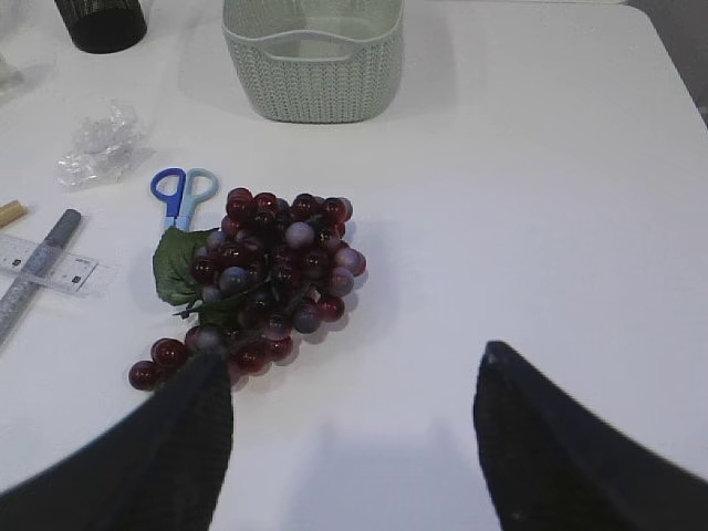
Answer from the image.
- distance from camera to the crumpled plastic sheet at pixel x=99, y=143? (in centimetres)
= 48.6
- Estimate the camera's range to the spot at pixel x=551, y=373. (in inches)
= 14.2
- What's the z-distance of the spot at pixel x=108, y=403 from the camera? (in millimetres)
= 350
